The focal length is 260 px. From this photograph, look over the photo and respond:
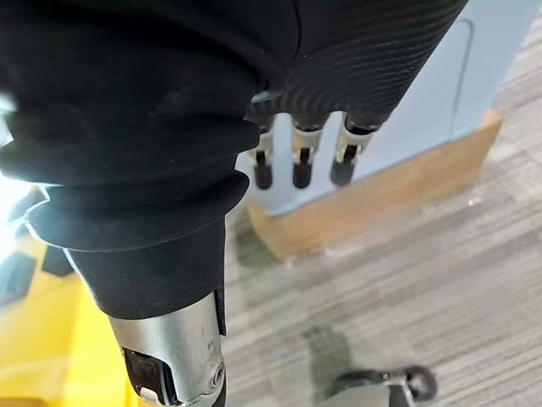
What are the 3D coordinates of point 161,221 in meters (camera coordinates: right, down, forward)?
(-0.024, 0.004, 0.057)

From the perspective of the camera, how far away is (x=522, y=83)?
0.692 m

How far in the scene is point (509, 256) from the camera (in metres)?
0.514

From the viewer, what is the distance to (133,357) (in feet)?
0.251

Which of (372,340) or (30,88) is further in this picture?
(372,340)

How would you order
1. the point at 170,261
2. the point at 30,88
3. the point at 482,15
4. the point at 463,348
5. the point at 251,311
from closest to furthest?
the point at 30,88 < the point at 170,261 < the point at 482,15 < the point at 463,348 < the point at 251,311

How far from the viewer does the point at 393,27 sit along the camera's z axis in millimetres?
66

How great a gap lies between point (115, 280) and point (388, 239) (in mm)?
625

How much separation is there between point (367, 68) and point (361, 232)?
59.1 cm

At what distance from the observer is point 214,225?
0.237ft

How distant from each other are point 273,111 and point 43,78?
79 millimetres

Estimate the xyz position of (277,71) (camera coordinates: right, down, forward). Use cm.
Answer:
(0.1, -3.1, 6.3)

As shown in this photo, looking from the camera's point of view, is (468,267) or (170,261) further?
(468,267)

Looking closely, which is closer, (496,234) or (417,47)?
(417,47)

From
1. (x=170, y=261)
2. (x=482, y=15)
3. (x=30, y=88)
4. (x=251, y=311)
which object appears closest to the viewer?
(x=30, y=88)

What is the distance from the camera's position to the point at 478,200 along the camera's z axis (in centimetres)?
58.6

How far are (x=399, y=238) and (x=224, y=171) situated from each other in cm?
61.7

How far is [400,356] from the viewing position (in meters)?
0.489

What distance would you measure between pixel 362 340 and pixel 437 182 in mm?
369

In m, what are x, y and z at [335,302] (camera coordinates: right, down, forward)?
(0.144, 0.221, 0.572)

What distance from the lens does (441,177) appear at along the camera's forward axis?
22.03 inches

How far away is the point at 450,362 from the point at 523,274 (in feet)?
0.720

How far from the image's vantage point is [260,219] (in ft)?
1.673
